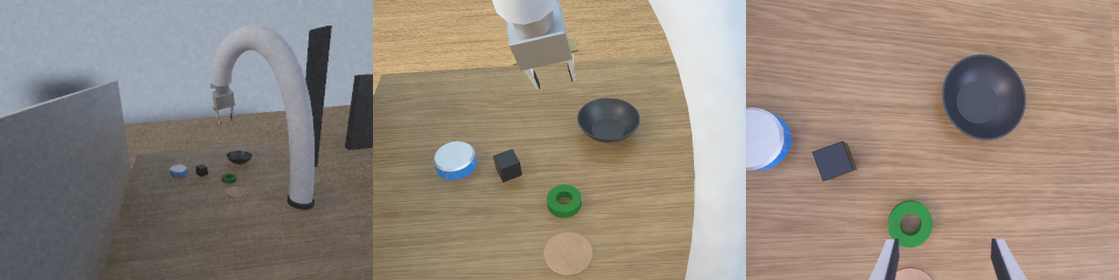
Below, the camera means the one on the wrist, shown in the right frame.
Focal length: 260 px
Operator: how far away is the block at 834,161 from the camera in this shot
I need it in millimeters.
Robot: Close to 347 mm.
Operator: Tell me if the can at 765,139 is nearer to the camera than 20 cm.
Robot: no
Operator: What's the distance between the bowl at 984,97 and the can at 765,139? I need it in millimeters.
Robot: Looks like 331 mm.
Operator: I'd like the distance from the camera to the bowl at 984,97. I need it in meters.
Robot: I'd say 0.433 m.
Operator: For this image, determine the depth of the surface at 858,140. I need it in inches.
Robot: 15.6 in.
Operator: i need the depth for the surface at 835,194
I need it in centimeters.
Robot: Its depth is about 38.3 cm.
